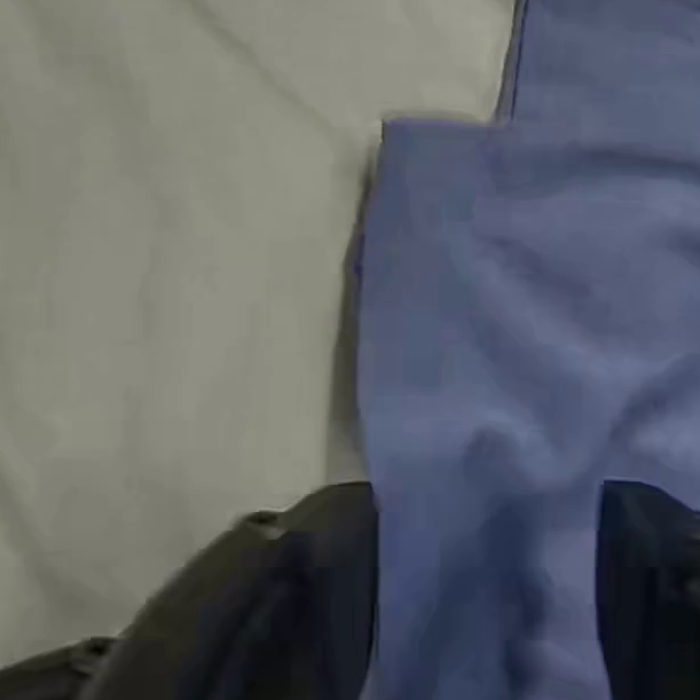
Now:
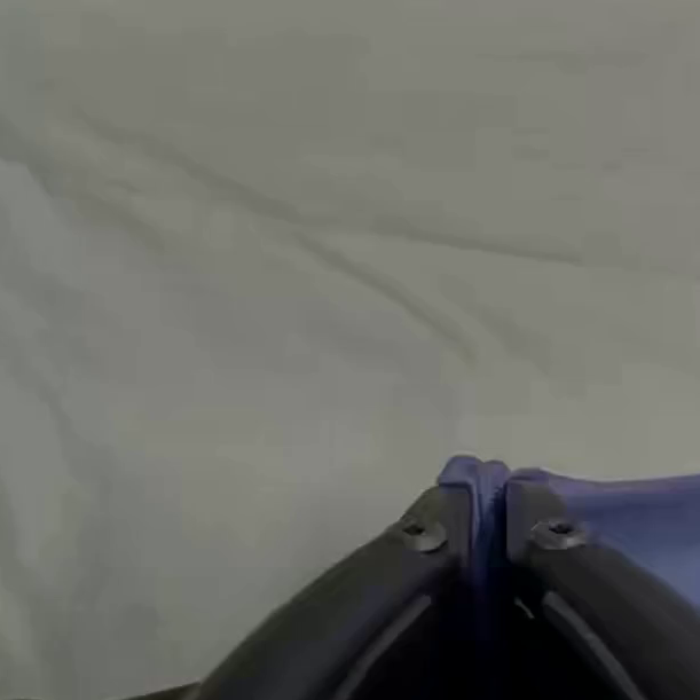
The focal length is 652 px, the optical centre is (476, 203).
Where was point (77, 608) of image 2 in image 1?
[263, 65]
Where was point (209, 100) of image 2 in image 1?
out of view
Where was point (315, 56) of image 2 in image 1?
out of view
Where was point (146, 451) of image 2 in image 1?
out of view
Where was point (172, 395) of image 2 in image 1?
out of view
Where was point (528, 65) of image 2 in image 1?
out of view
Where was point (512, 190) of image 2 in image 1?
out of view
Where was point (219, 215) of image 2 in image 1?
out of view
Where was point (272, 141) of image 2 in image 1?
out of view
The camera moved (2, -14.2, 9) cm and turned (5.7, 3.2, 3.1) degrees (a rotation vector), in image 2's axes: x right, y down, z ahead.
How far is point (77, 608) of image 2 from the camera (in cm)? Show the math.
In image 1: (263, 65)
Lens distortion: too large to triangulate
Estimated depth ≈ 14.2 cm
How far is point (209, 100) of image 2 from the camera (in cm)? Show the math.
In image 1: out of view, so can't triangulate
Estimated depth ≈ 30.5 cm
